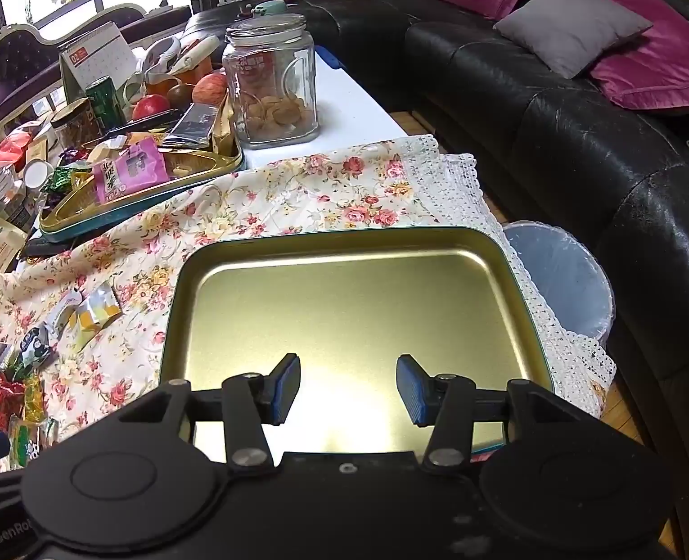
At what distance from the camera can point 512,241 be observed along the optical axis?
438 millimetres

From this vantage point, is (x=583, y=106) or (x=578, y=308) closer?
(x=578, y=308)

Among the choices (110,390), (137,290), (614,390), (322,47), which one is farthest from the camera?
(322,47)

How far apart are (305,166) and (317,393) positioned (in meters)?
0.26

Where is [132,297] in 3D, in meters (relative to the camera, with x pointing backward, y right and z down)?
(-0.313, -0.230, 0.019)

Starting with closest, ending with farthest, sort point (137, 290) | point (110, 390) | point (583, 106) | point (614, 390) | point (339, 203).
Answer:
point (110, 390), point (137, 290), point (339, 203), point (583, 106), point (614, 390)

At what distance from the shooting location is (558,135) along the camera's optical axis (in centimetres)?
48.4

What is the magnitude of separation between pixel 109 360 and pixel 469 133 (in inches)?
34.66

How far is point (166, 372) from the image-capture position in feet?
0.80

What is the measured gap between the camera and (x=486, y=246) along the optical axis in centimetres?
31.9

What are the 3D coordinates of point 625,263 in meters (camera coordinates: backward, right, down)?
(-0.415, 0.469, -0.027)

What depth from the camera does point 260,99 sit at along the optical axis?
407 mm

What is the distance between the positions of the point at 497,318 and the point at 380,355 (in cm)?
12.0

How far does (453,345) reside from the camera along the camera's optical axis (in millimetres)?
280

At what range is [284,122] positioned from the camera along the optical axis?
0.45 metres

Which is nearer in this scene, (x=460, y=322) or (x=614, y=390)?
(x=460, y=322)

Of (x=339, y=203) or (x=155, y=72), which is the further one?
(x=155, y=72)

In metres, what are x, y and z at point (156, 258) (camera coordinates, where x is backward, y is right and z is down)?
(-0.343, -0.217, -0.025)

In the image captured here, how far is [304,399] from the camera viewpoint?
0.26 m

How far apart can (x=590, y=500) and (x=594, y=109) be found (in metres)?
0.72

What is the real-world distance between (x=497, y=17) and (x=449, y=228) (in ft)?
4.21

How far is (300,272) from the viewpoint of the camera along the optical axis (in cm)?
32.7

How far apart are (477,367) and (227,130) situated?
1.295ft
